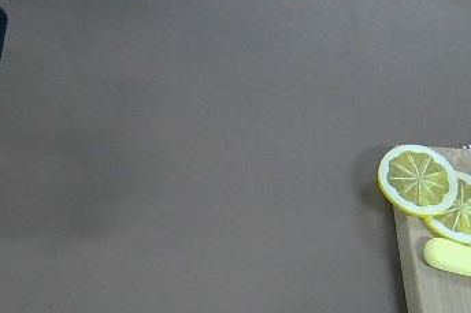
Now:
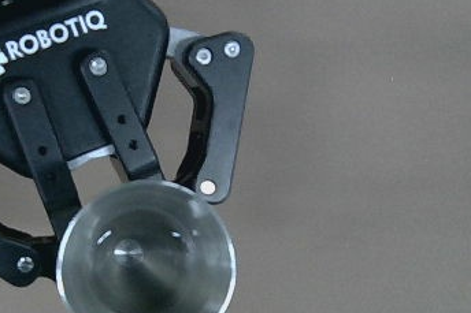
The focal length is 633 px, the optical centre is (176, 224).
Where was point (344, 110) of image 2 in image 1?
[160, 136]
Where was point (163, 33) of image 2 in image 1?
out of view
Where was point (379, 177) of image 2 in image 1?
[191, 192]
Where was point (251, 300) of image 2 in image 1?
[71, 300]
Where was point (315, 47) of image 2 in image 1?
[135, 84]
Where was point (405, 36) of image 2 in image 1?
[214, 78]
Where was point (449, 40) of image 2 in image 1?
[251, 82]
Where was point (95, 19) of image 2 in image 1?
out of view
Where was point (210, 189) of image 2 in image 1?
out of view
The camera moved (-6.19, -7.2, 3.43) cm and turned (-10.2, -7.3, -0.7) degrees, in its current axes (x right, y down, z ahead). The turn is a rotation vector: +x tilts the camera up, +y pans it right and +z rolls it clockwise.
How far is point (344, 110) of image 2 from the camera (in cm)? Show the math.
Match in image 1: (160, 136)
Lens distortion: small
Corrected for the turn = (160, 136) rotated by (10.2, 7.3, 0.7) degrees = (244, 16)
Disparity in x = 244 - 344 = -100 px
Pixels from centre = 244 - 176 = 68 px
Depth = (focal length * move right - pixels from centre * move ahead) / disparity = (633 * (-6.19) - 68 * 3.43) / (-100) = (-3918.27 - 233.24) / (-100) = -4151.51 / (-100) = 41.5 cm
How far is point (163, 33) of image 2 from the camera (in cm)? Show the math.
Match in image 1: out of view, so can't triangulate
Depth: about 20.8 cm
